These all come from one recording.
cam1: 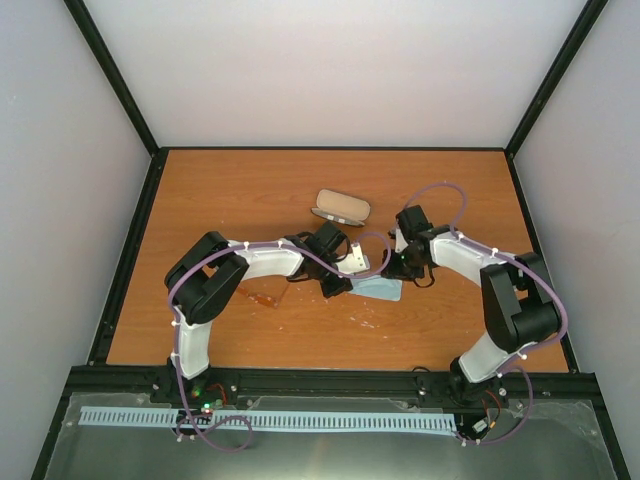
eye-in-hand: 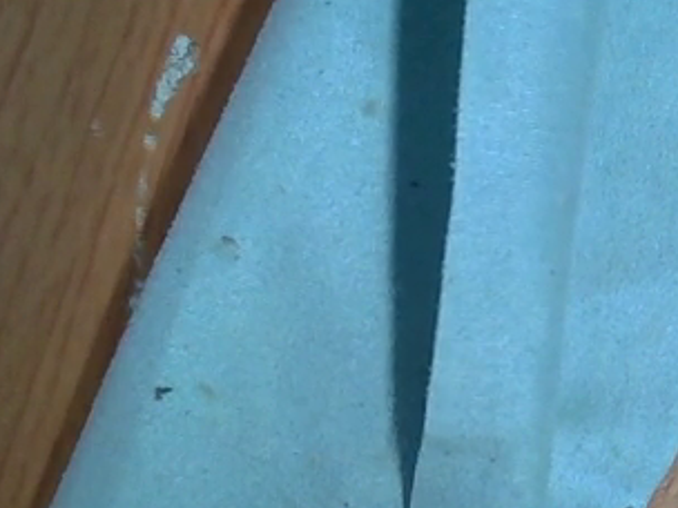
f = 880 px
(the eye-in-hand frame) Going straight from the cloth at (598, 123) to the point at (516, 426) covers 3.7 centimeters.
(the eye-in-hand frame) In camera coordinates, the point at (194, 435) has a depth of 9.2 centimeters.
